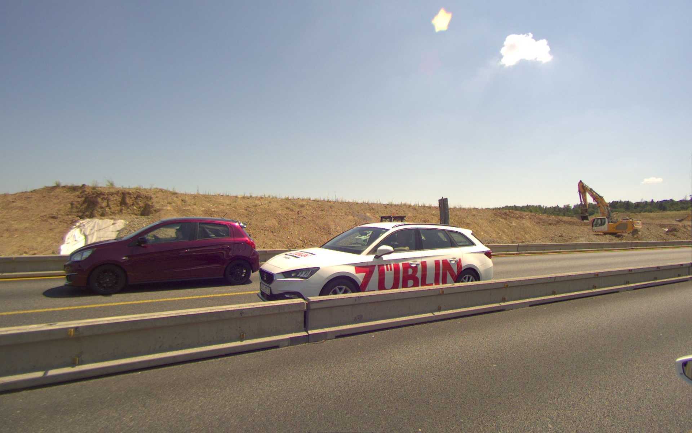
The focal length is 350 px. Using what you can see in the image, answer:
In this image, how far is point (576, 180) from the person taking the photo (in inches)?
1974

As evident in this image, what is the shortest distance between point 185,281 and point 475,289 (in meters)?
6.07

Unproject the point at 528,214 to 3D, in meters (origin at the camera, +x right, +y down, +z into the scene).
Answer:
(33.43, -0.83, 65.85)

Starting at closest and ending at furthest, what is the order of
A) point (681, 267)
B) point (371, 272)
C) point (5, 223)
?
point (371, 272) → point (681, 267) → point (5, 223)

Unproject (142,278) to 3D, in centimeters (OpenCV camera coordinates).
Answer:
(-409, 112, 704)

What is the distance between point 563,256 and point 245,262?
44.3ft

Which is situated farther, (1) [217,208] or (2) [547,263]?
(1) [217,208]

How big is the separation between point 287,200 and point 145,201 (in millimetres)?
15234

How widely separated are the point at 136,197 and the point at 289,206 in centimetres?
1574

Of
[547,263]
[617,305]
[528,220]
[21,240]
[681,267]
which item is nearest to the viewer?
[617,305]

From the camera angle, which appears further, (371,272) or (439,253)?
(439,253)

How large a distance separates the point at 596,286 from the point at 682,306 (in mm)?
1389

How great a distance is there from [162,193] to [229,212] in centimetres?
701

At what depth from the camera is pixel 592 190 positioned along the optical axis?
48.4 meters

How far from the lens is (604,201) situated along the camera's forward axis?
47.2 metres

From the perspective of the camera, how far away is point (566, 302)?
6555mm

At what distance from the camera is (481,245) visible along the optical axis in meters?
6.87

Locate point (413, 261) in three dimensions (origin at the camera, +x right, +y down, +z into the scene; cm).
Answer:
(108, 67, 593)

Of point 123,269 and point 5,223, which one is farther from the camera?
point 5,223

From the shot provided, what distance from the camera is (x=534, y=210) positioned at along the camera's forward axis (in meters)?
68.4

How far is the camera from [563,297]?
7090mm

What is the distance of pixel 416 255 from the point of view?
596 cm

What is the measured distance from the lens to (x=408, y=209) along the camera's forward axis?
52.1 meters
